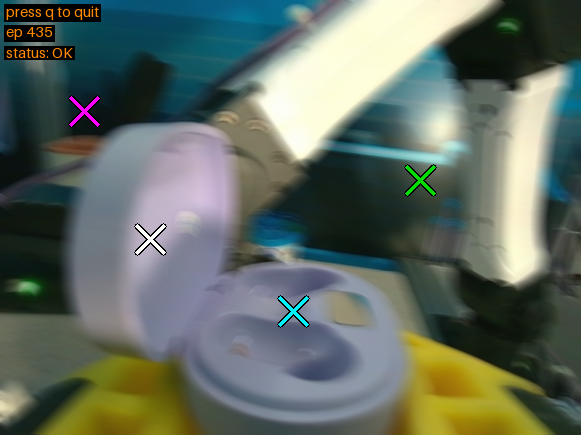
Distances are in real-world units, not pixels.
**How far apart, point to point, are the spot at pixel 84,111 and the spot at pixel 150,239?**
30.4in

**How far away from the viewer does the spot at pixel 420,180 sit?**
26.3in

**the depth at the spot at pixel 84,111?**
27.6in

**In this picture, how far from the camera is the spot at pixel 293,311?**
2.6in

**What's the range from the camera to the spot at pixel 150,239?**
2.6in

